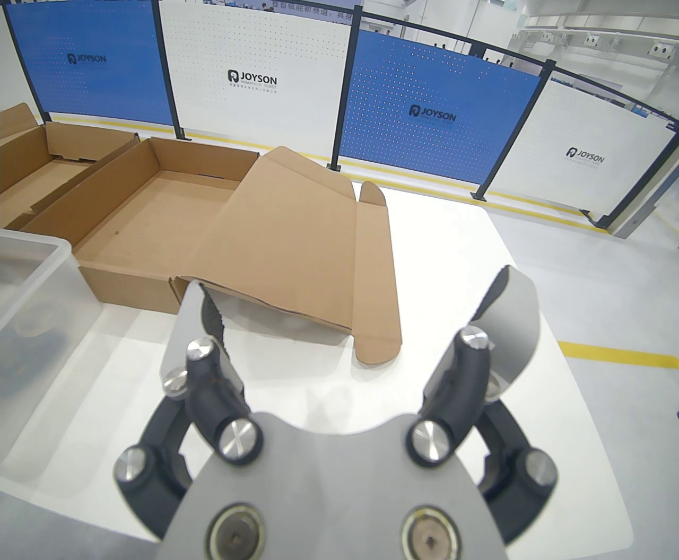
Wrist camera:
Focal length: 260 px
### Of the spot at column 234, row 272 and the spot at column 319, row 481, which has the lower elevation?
the spot at column 234, row 272

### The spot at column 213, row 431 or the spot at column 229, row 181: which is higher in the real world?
the spot at column 213, row 431

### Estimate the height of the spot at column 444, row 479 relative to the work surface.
approx. 21.4 cm

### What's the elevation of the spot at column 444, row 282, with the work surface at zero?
approx. 0.0 cm

